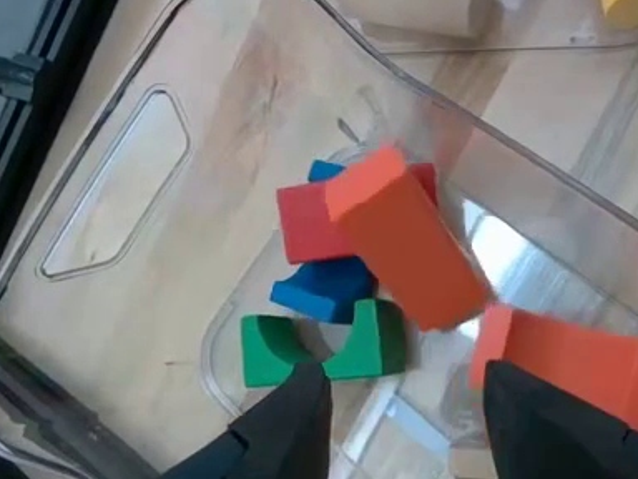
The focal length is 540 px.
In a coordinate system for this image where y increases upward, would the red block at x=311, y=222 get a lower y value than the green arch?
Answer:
no
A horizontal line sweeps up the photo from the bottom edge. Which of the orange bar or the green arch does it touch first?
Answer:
the green arch
